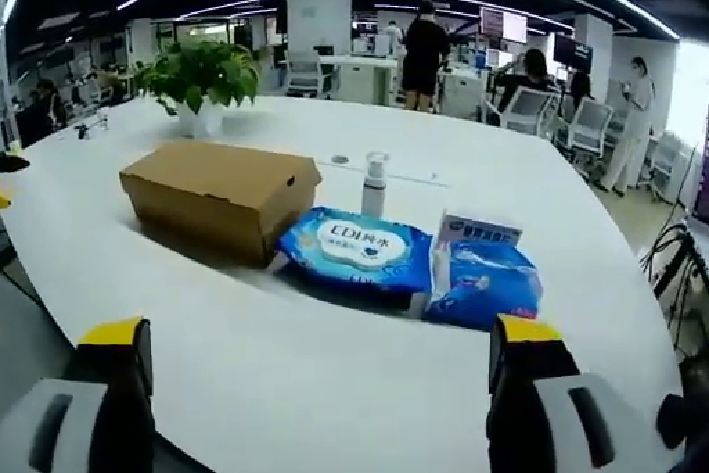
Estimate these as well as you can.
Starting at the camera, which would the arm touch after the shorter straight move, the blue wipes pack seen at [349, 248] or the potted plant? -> The blue wipes pack.
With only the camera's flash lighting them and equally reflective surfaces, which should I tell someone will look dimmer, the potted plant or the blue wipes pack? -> The potted plant.
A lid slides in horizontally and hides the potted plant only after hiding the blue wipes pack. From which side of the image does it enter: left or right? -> Right.
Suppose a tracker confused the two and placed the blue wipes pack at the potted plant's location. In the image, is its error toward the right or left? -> Left.
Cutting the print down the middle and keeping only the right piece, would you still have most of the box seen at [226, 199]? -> No.
